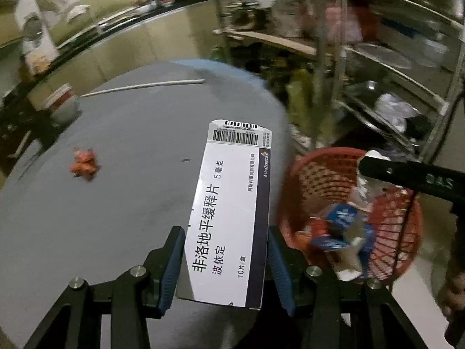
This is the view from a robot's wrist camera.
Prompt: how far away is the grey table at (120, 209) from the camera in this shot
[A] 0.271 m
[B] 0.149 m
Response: A

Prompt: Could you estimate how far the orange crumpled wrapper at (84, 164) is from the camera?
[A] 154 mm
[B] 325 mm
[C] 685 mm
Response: B

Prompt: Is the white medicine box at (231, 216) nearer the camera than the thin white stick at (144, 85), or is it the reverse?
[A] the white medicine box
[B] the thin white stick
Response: A

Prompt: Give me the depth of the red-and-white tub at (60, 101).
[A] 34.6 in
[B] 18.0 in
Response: B

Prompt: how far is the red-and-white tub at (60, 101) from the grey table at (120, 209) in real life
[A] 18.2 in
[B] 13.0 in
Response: A

